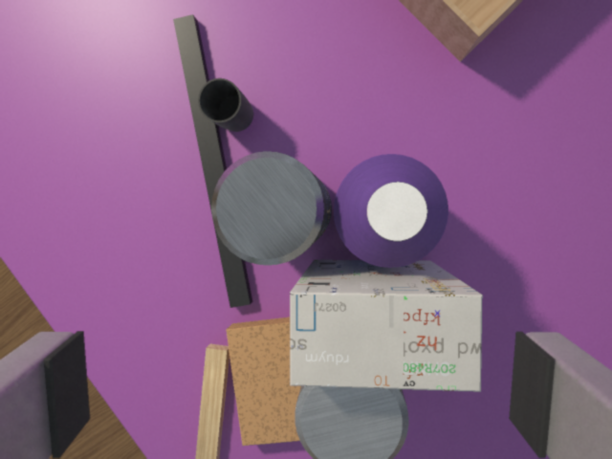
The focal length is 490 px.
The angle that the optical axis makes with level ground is 84°.
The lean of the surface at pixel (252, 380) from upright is 90°.
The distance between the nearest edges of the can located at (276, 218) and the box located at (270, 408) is 5.5 cm.
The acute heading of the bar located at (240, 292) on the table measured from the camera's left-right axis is 79°.
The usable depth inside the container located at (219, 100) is 4.6 cm.
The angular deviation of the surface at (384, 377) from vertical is 90°.
